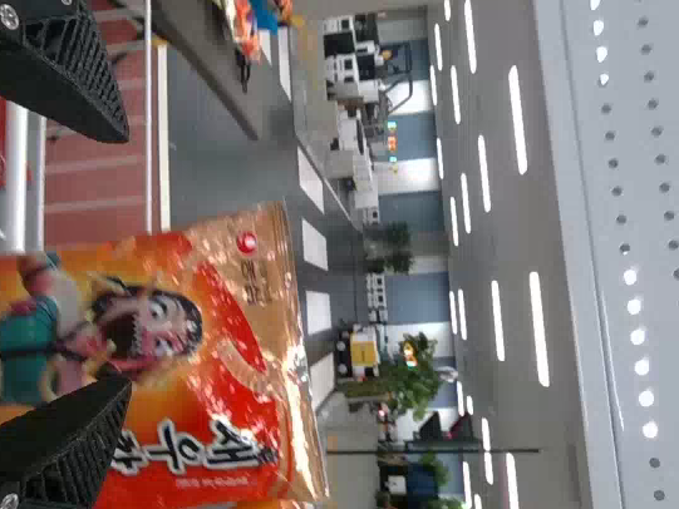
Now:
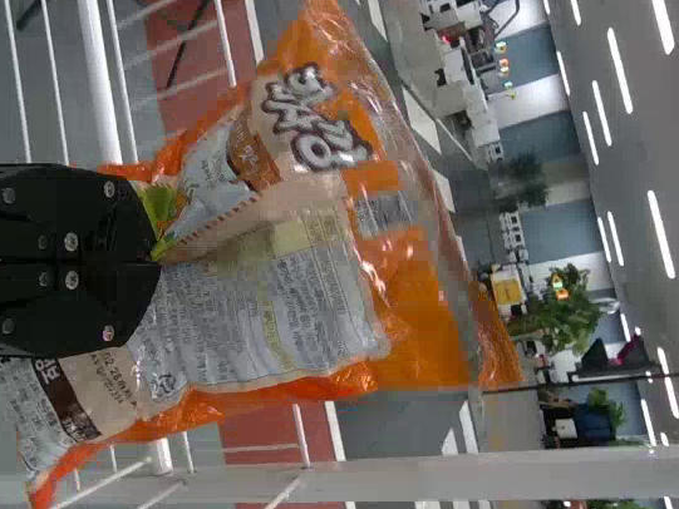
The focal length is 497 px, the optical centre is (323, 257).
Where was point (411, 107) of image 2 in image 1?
[303, 166]
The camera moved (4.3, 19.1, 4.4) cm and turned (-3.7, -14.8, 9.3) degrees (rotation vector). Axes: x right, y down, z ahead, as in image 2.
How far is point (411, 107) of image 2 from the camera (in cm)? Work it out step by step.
Match in image 1: (303, 166)
Lens distortion: small
With the camera's turn undone = (303, 166) rotated by (3.7, 14.8, -9.3) degrees = (415, 124)
Disparity in y = 124 − 107 = 17 px
Pixels from centre = 124 − 257 = -133 px
Depth = (focal length × move down − pixels from centre × move ahead) / disparity = (497 × 19.1 − (-133) × 4.4) / 17 = (9492.7 − (-585.2)) / 17 = 10077.9 / 17 = 592.8 cm
